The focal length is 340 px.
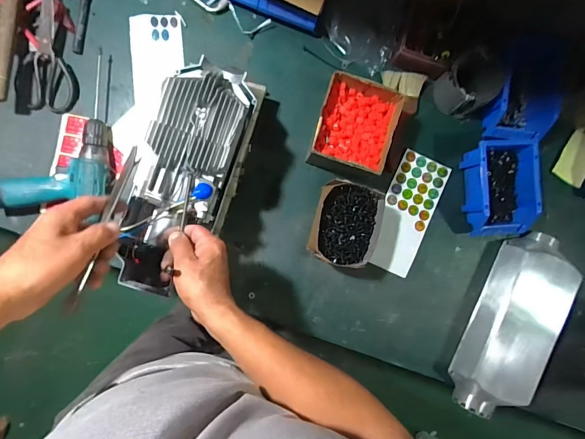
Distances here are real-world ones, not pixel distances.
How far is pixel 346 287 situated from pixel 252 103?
0.40 metres

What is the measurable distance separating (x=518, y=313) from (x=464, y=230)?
0.619ft

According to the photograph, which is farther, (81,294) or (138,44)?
(81,294)

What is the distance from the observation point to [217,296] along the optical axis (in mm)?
413

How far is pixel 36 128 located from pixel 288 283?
562 mm

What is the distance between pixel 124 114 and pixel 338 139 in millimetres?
414

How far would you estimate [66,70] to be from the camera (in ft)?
2.13

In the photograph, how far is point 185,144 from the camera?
1.628 feet

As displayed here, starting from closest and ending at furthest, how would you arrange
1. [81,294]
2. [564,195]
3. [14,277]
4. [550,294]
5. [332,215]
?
1. [14,277]
2. [332,215]
3. [550,294]
4. [564,195]
5. [81,294]

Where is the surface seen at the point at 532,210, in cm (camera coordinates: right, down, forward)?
(46.9, -1.8, 67.4)

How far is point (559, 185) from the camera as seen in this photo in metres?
0.83

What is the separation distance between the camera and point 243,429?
0.28m

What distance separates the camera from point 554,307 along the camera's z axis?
71.6 cm

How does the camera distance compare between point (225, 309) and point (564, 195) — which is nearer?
point (225, 309)

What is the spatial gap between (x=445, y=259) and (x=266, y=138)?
445 millimetres

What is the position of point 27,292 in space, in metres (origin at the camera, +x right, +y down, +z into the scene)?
(-0.232, 0.064, 0.303)

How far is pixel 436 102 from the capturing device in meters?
0.72

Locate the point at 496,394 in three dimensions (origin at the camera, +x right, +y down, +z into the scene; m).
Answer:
(0.385, 0.331, 0.652)

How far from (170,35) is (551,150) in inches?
33.69

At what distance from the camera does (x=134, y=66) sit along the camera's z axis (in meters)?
0.67

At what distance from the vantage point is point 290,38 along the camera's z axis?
2.294ft

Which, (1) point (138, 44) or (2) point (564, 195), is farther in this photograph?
(2) point (564, 195)

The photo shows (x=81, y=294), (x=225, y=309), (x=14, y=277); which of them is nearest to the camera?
(x=14, y=277)
